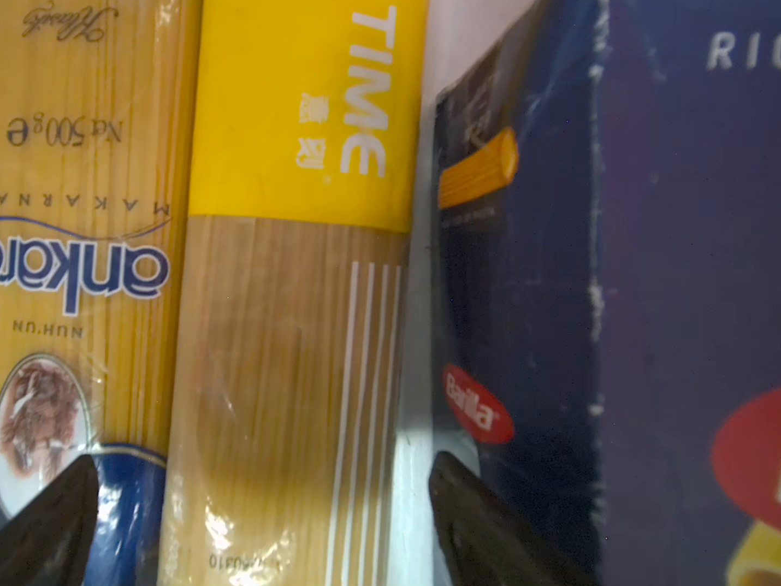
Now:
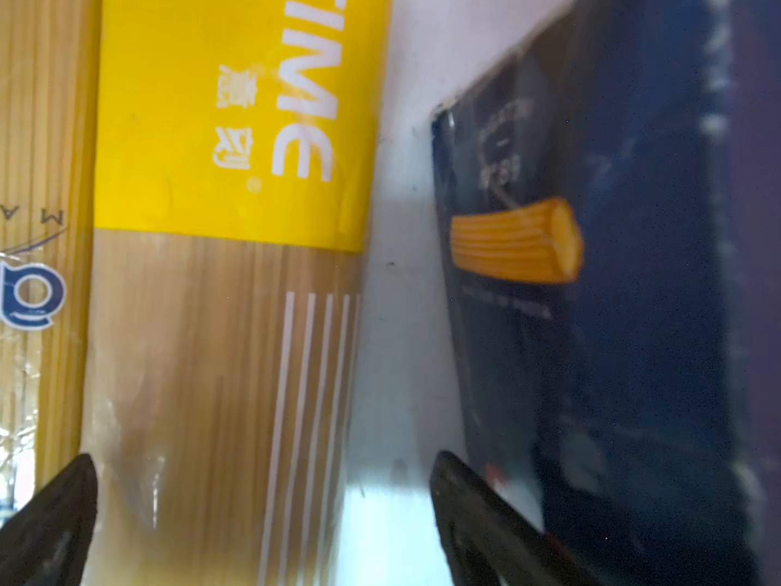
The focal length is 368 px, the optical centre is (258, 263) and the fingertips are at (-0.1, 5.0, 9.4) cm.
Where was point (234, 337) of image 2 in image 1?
[311, 298]
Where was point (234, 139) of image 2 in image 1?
[311, 146]
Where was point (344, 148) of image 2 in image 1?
[394, 152]
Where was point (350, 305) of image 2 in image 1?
[401, 274]
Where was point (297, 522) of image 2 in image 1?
[363, 451]
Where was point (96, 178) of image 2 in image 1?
[193, 179]
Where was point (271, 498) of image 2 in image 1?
[343, 430]
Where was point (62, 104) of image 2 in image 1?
[169, 121]
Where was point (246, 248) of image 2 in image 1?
[319, 228]
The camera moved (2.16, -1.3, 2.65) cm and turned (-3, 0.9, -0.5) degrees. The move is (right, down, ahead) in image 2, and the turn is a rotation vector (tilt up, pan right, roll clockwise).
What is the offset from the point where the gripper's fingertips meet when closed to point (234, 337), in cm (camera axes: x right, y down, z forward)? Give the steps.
Same point in image 1: (311, 298)
Lens distortion: small
Corrected for the turn = (311, 298) rotated by (3, -0.9, 0.5) degrees = (305, 279)
Shift in x = 305 - 234 = 71 px
Pixels from centre = 305 - 258 = 47 px
Depth = (focal length · move right - pixels from centre · move ahead) / shift = (368 · 2.16 - 47 · 2.65) / 71 = (794.88 - 124.55) / 71 = 670.33 / 71 = 9.4 cm
Right of the camera = (x - centre x) · depth / focal length = (234 - 258) · 9.4 / 368 = -0.6 cm
Down from the camera = (y - centre y) · depth / focal length = (337 - 263) · 9.4 / 368 = 1.9 cm
From the fingertips = (right, down, depth) - fingertips = (-0.6, 1.9, 9.4) - (-0.1, 5.0, 9.4) = (-0.5, -3.1, 0.0) cm
Is that point where the fingertips would close? no
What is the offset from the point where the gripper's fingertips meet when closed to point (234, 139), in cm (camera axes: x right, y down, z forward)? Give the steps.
Same point in image 1: (311, 146)
Lens distortion: small
Corrected for the turn = (311, 146) rotated by (3, -0.9, 0.5) degrees = (307, 125)
Shift in x = 307 - 234 = 73 px
Pixels from centre = 307 - 258 = 49 px
Depth = (focal length · move right - pixels from centre · move ahead) / shift = (368 · 2.16 - 49 · 2.65) / 73 = (794.88 - 129.85) / 73 = 665.03 / 73 = 9.1 cm
Right of the camera ≈ -0.6 cm
Down from the camera ≈ -2.9 cm
From the fingertips = (right, down, depth) - fingertips = (-0.6, -2.9, 9.1) - (-0.1, 5.0, 9.4) = (-0.5, -7.9, -0.3) cm
Is that point where the fingertips would close? no
